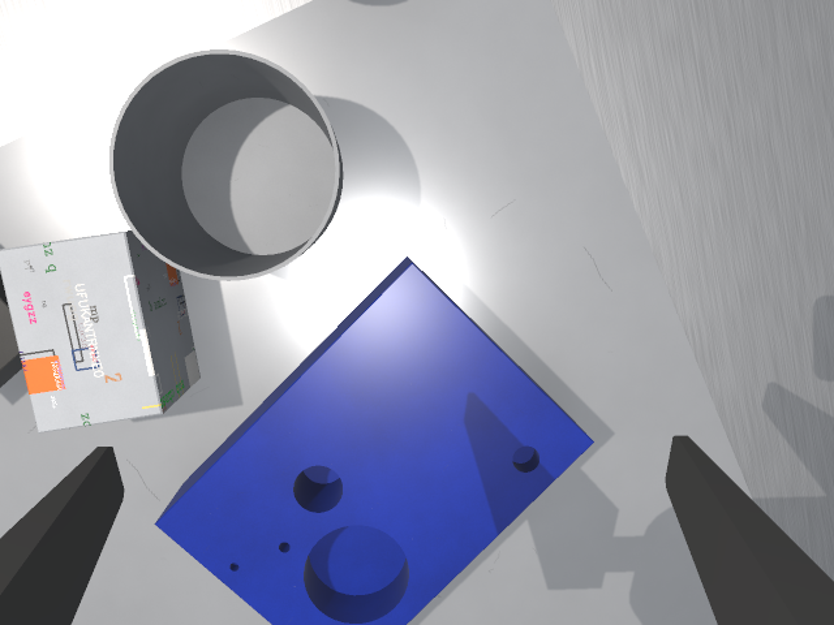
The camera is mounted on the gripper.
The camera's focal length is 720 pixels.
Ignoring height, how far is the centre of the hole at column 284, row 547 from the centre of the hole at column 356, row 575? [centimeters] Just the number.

4

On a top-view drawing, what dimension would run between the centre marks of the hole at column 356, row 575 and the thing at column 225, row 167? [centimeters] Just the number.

21

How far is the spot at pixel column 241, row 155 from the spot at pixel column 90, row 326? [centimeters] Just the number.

12

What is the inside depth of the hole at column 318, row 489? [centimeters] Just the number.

4

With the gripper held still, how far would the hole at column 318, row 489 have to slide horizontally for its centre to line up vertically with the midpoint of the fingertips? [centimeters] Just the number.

10

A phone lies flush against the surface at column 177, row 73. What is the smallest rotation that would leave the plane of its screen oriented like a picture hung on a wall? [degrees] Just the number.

0

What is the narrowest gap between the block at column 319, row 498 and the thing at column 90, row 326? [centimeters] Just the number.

3

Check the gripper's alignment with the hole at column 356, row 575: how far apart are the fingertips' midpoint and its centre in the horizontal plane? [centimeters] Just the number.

14

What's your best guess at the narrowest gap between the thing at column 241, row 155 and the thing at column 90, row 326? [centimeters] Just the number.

1

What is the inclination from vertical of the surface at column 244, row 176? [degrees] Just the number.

90

